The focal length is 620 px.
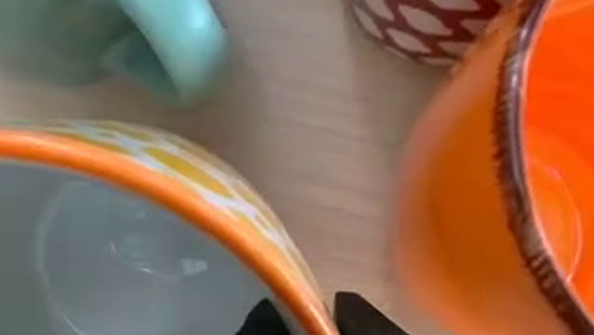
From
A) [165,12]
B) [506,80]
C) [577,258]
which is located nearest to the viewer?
[506,80]

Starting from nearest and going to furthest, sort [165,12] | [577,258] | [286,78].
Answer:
[165,12] < [577,258] < [286,78]

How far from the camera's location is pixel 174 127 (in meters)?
0.19

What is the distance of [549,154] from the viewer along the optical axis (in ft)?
0.58

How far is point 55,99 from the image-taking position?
0.19 meters

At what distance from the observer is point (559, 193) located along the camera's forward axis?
0.18 meters

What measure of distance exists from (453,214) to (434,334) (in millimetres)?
88

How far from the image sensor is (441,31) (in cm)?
17.3

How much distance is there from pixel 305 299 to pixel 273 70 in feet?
0.45

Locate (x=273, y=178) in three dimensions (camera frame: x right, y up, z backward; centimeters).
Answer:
(-0.8, -0.4, -19.1)

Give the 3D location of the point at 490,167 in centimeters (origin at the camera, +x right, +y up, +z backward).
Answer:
(2.8, 0.0, -9.2)

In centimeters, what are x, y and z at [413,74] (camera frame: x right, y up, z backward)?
(3.7, 3.0, -20.6)

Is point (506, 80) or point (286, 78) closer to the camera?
point (506, 80)

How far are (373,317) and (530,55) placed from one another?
0.04 metres

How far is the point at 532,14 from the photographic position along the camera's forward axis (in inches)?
3.82

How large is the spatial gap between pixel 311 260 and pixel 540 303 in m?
0.10

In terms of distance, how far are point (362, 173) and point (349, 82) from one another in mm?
30

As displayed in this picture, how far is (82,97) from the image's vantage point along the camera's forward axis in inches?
7.39

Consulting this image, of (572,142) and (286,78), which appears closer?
(572,142)

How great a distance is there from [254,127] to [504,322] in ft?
0.35

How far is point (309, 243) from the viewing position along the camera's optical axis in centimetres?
18.8

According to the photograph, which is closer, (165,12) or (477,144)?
(477,144)

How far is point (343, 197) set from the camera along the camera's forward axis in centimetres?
19.3
